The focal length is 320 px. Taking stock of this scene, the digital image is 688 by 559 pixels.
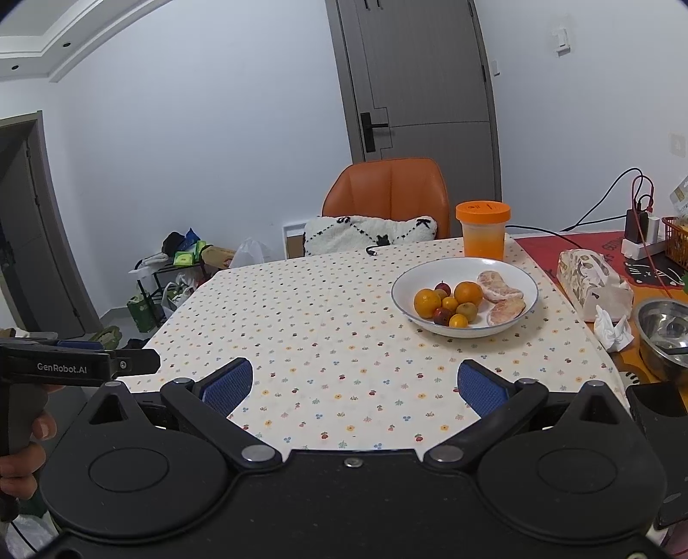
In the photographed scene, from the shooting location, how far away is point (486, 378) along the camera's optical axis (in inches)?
4.08

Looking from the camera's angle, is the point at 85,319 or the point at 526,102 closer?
the point at 526,102

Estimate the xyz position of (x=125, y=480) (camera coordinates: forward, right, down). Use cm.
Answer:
(3.9, -4.1, 3.5)

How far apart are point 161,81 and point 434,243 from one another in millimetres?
2051

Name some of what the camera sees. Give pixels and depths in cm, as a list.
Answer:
- white bowl (522, 275): 41.7 cm
- orange-lidded jar (483, 230): 51.1 cm
- tissue pack (591, 280): 33.7 cm

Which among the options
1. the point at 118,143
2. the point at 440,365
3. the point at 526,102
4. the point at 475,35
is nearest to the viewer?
the point at 440,365

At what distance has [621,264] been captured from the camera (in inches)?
18.26

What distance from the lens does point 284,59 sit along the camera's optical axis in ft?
4.865

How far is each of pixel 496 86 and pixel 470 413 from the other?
1.811 meters

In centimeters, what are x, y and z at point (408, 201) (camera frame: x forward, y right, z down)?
(106.7, 18.7, -28.2)

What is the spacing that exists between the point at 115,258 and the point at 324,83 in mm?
2027

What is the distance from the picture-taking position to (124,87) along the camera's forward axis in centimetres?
149.2

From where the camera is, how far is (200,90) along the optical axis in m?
1.550

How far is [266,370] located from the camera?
381mm

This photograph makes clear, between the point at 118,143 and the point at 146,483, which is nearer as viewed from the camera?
the point at 146,483

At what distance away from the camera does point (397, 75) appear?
59.04 inches

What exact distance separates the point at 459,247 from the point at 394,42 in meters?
1.483

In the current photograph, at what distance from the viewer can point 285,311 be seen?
1.681 feet
